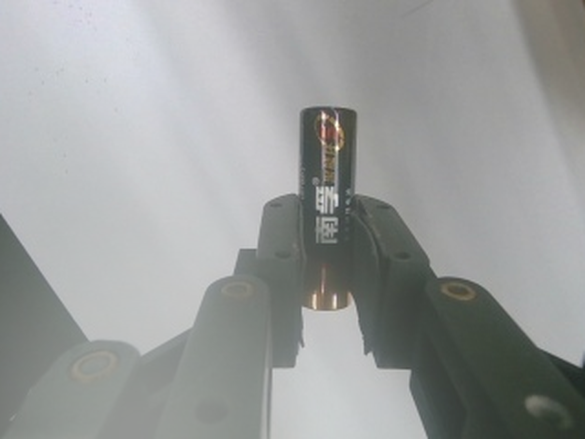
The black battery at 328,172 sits 10 centimeters from the camera.
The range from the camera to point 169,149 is 19 centimeters.
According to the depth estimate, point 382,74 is 18 centimeters from the camera.
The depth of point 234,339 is 6 centimeters.
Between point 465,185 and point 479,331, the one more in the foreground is point 479,331.
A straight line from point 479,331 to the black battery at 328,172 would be 5 centimeters long.
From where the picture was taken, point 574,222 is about 20 centimeters away.
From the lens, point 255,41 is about 18 centimeters away.
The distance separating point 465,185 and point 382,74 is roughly 7 centimeters.
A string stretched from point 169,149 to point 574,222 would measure 21 centimeters.
